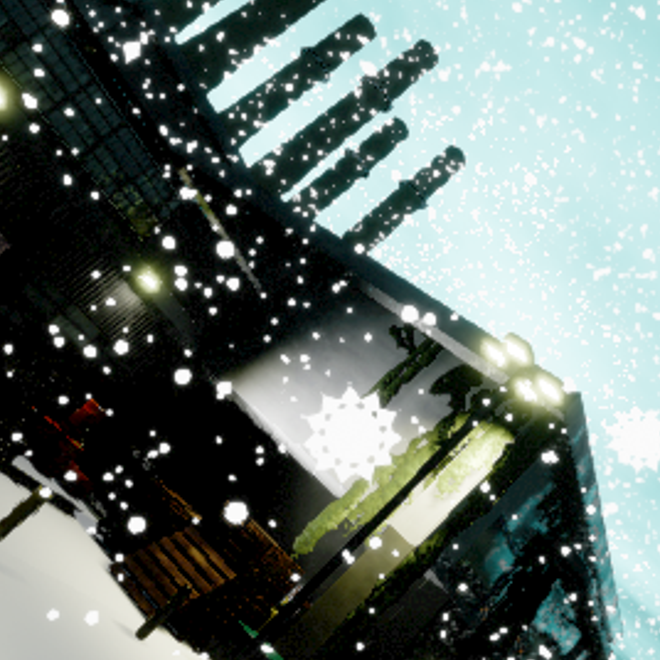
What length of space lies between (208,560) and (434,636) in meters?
8.91

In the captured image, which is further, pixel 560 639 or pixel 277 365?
pixel 560 639

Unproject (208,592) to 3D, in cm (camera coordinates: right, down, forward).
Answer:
(-248, 575, 1758)

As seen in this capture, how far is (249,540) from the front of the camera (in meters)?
19.2

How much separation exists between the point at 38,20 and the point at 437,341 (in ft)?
40.1

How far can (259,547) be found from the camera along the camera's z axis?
19524 millimetres

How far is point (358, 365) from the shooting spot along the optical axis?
78.6 feet

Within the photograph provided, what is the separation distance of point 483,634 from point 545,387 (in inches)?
457

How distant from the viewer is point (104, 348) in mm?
23285

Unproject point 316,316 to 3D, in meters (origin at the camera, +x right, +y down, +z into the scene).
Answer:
(-0.20, -0.34, 25.81)

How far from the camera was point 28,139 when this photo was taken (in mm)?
19486

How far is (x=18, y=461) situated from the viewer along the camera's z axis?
20943mm

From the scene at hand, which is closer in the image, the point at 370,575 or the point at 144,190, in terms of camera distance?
the point at 370,575

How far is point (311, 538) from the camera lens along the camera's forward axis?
20.8m

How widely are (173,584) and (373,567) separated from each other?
457cm

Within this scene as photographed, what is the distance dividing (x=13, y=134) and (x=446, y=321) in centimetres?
1121

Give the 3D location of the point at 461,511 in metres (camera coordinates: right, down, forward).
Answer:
(3.46, 4.69, 19.71)

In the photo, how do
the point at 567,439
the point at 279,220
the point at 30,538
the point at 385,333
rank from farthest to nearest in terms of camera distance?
1. the point at 279,220
2. the point at 385,333
3. the point at 567,439
4. the point at 30,538

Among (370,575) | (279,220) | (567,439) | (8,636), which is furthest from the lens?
(279,220)

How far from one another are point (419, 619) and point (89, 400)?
35.7 feet

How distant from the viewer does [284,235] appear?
2830 centimetres

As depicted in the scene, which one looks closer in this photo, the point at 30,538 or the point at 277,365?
the point at 30,538

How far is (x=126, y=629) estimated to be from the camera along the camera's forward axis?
14.6 m
